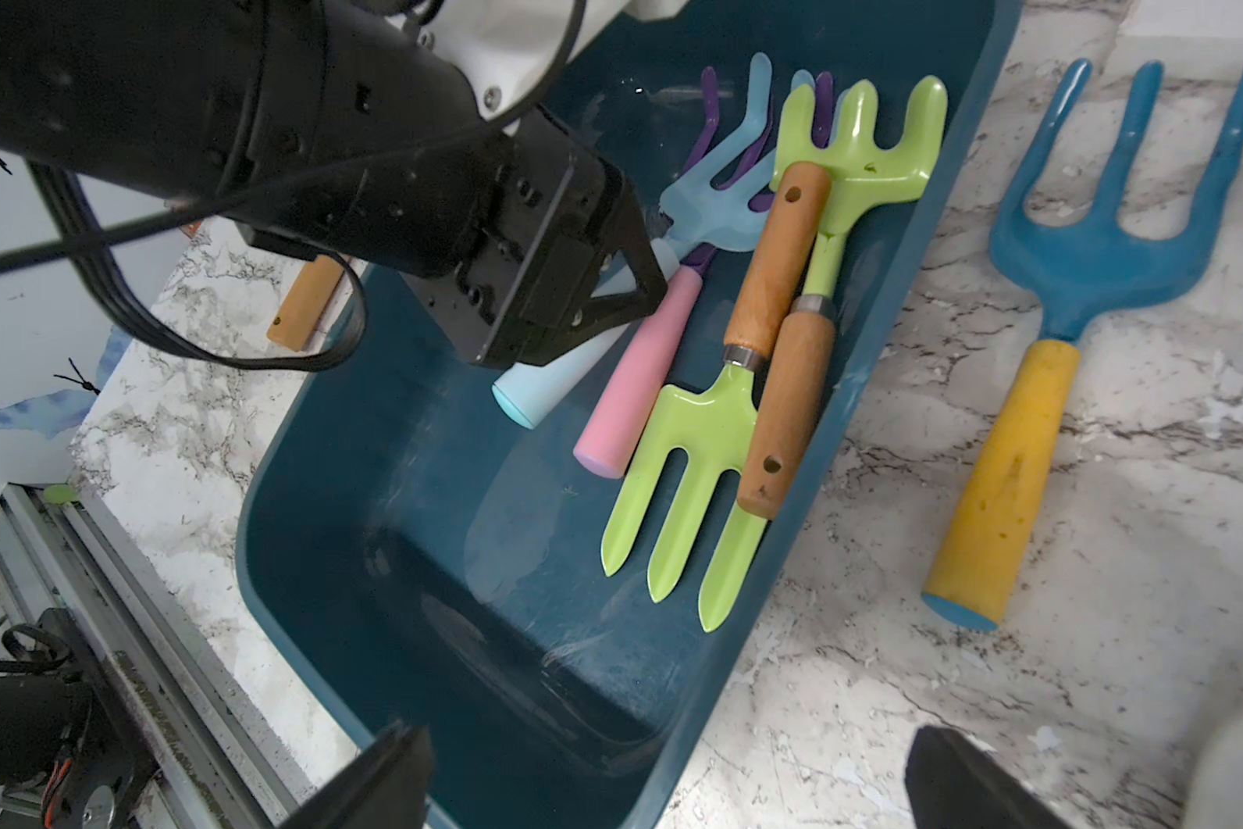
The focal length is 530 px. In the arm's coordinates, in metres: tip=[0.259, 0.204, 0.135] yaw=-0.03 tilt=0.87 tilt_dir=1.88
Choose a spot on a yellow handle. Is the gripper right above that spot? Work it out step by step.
Yellow handle: pixel (975, 571)
Spot straight below the gripper: (772, 712)
Offset right in the image ≈ 0.075 m
Offset up in the image ≈ 0.044 m
Image right, in the arm's axes = (cos(yaw), sin(yaw)) = (cos(-0.03), sin(-0.03)) = (1.000, -0.030)
Image up, in the arm's axes = (-sin(yaw), cos(yaw)) = (0.030, 1.000)
Move = offset right * image right + offset up * image up = 0.075 * (1.000, -0.030) + 0.044 * (0.030, 1.000) = (0.076, 0.042) m
Target = tip + move = (0.259, 0.204) + (0.076, 0.042) = (0.335, 0.246) m
Distance to move = sqrt(0.076^2 + 0.042^2) = 0.087 m
Lined up (within 0.02 m)? 0.087 >= 0.02, so no
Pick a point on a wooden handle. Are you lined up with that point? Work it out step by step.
Wooden handle: pixel (788, 236)
Spot straight below the gripper: (772, 712)
Offset right in the image ≈ 0.025 m
Offset up in the image ≈ 0.172 m
Image right, in the arm's axes = (cos(yaw), sin(yaw)) = (cos(-0.03), sin(-0.03)) = (1.000, -0.030)
Image up, in the arm's axes = (-sin(yaw), cos(yaw)) = (0.030, 1.000)
Move = offset right * image right + offset up * image up = 0.025 * (1.000, -0.030) + 0.172 * (0.030, 1.000) = (0.030, 0.171) m
Target = tip + move = (0.259, 0.204) + (0.030, 0.171) = (0.289, 0.375) m
Distance to move = sqrt(0.030^2 + 0.171^2) = 0.174 m
Lined up (within 0.02 m)? 0.174 >= 0.02, so no
